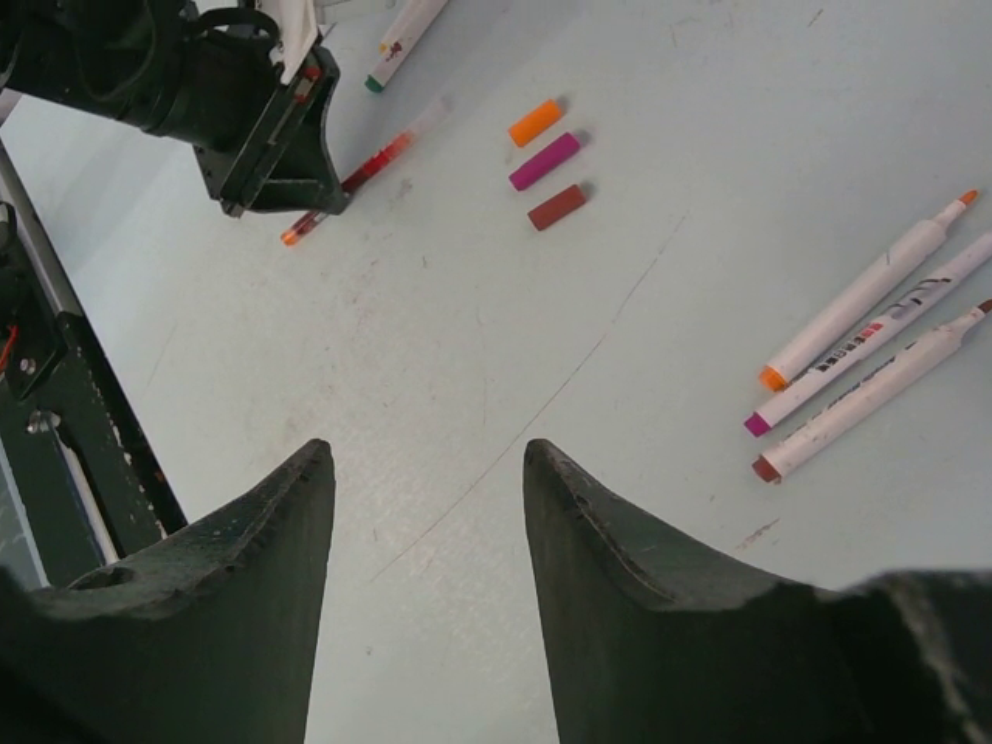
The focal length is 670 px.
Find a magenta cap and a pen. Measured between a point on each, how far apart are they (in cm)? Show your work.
Magenta cap: pixel (563, 148), depth ~ 36.6 cm
Pen: pixel (947, 278), depth ~ 26.8 cm
Gap in the image plane ~ 16.1 cm
Depth gap = 36.6 - 26.8 = 9.8 cm
Distance = sqrt(gap in the image plane**2 + depth gap**2) = sqrt(16.1**2 + 9.8**2) = 18.8 cm
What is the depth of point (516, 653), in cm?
33.0
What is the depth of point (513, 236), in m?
0.380
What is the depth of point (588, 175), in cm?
36.4
